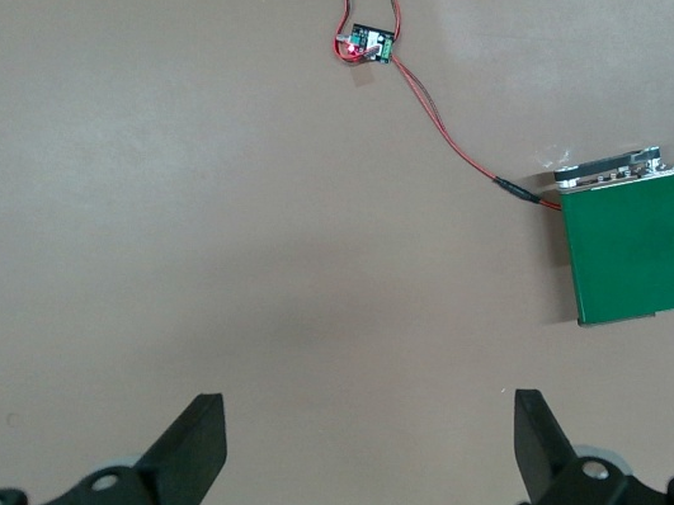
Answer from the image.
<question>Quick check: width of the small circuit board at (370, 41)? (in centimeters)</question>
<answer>3.4 centimeters</answer>
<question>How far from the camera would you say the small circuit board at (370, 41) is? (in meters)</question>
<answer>0.563 meters</answer>
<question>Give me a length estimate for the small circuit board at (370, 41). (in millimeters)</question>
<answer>50 millimeters</answer>
